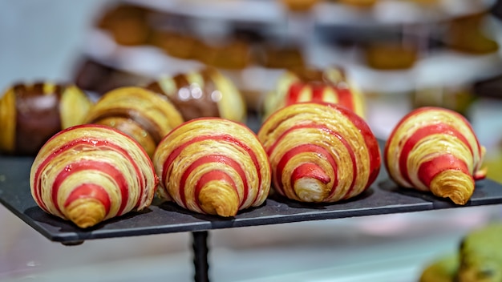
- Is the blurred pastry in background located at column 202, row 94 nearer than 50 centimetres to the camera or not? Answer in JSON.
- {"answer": false}
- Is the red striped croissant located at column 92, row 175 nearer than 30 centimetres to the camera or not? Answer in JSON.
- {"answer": false}
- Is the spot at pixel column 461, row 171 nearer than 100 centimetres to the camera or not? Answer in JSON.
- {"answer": true}
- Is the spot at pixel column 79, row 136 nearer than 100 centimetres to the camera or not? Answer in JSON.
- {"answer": true}
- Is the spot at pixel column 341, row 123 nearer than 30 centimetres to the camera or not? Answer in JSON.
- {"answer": false}
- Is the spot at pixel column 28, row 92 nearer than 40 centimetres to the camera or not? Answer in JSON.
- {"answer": false}
